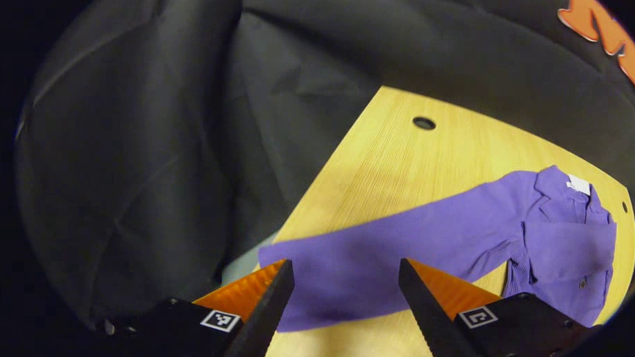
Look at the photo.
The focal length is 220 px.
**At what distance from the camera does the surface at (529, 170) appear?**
33.5cm

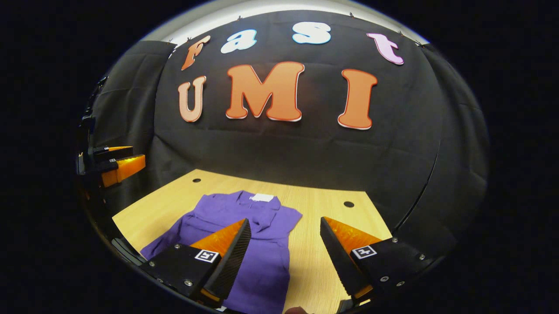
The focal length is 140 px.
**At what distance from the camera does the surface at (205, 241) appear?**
8.7cm

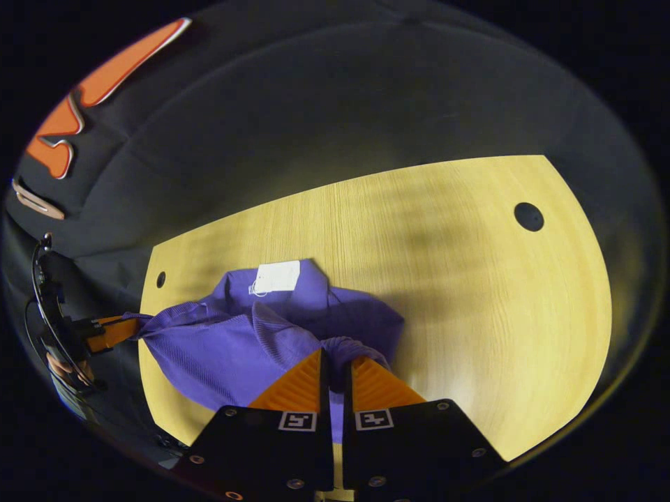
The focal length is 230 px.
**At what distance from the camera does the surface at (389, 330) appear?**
24.7cm

